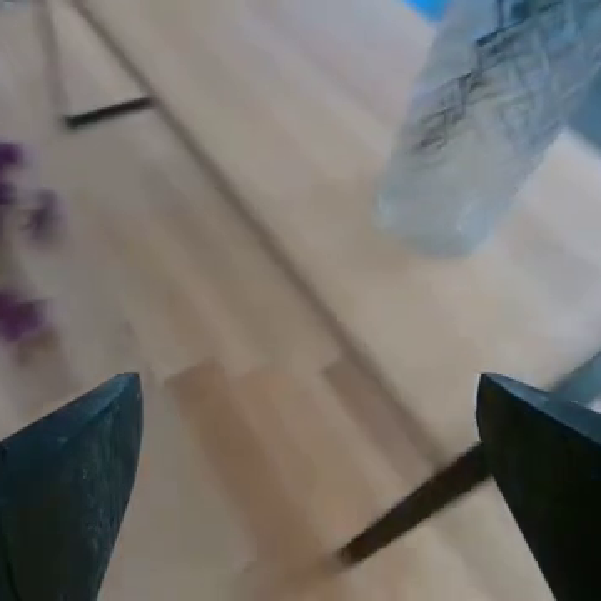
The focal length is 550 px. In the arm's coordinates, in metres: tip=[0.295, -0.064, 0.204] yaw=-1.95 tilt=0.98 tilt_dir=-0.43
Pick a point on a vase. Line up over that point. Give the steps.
Vase: pixel (508, 101)
Spot straight below the gripper: (254, 574)
Error right in the picture ~ 0.069 m
Error up in the picture ~ 0.107 m
Picture right, in the arm's axes = (cos(yaw), sin(yaw)) = (cos(-1.95), sin(-1.95)) = (-0.370, -0.929)
Picture up, in the arm's axes = (-sin(yaw), cos(yaw)) = (0.929, -0.370)
Move = error right * picture right + error up * picture up = 0.069 * (-0.370, -0.929) + 0.107 * (0.929, -0.370) = (0.074, -0.104) m
New position = tip + move = (0.295, -0.064) + (0.074, -0.104) = (0.369, -0.168) m
Length of the move = sqrt(0.074**2 + (-0.104)**2) = 0.128 m
Lined up before the move (within 0.02 m)? 0.128 >= 0.02, so no
